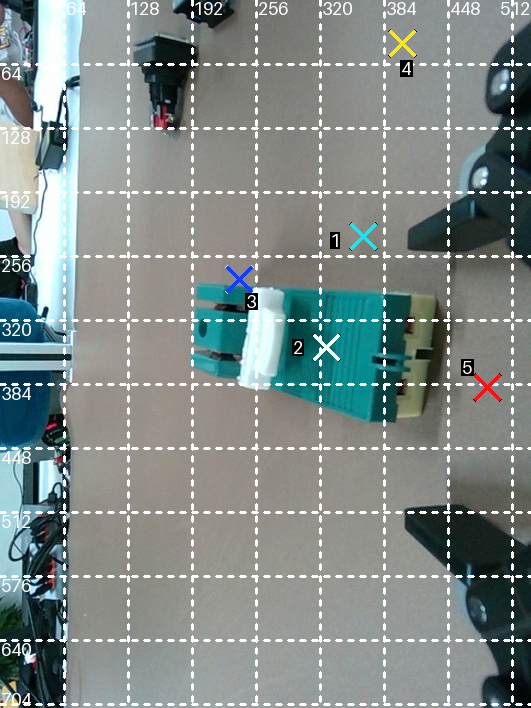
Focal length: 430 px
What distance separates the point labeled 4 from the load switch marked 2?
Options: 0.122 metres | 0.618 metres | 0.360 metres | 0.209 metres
0.122 metres

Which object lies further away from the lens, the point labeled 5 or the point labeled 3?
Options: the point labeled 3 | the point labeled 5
the point labeled 3

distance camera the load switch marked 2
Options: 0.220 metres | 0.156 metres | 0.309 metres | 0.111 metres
0.156 metres

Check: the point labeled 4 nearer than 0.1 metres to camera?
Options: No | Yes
No

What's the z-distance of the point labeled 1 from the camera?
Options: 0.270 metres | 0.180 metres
0.180 metres

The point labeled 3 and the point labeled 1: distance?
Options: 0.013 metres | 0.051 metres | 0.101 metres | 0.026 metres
0.101 metres

